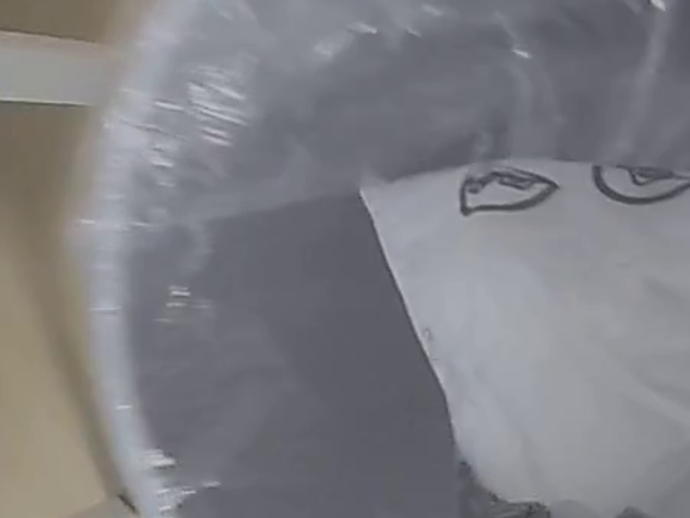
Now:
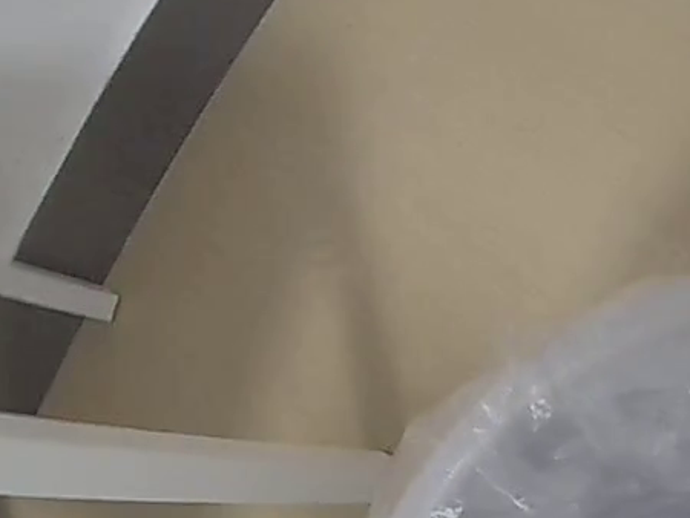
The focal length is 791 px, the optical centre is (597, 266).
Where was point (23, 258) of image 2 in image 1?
out of view
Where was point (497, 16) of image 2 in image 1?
out of view
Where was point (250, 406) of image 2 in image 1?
[108, 25]
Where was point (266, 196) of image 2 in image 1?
out of view
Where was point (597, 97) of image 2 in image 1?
out of view
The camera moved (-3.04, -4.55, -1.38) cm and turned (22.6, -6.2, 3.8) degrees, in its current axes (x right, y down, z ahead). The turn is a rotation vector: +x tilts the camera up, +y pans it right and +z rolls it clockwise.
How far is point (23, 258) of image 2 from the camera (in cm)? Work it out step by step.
In image 1: out of view, so can't triangulate
Depth by eye ~ 60.0 cm
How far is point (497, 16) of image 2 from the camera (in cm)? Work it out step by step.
In image 1: out of view, so can't triangulate
Depth by eye ~ 54.2 cm
